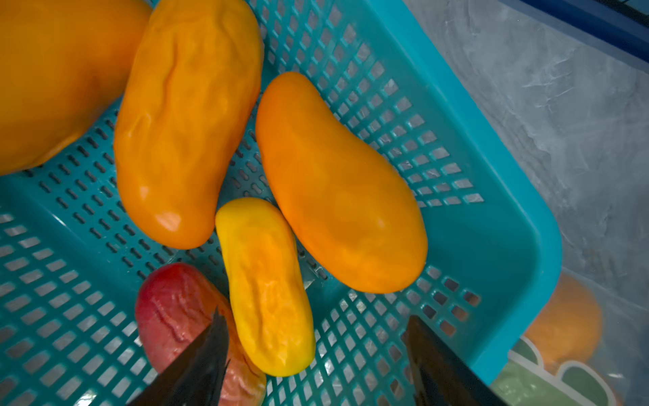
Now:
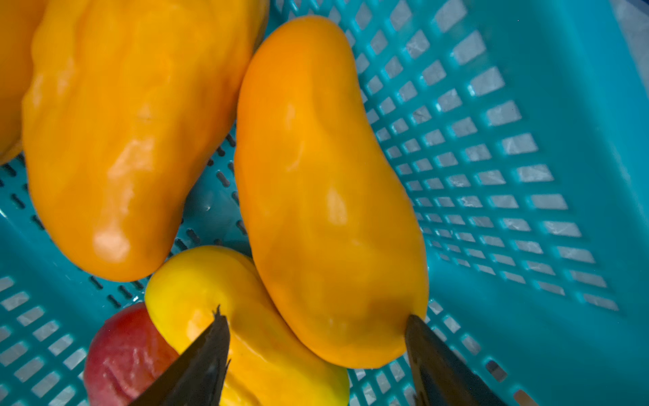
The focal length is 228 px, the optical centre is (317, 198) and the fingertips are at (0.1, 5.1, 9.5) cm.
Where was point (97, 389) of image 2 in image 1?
[145, 319]
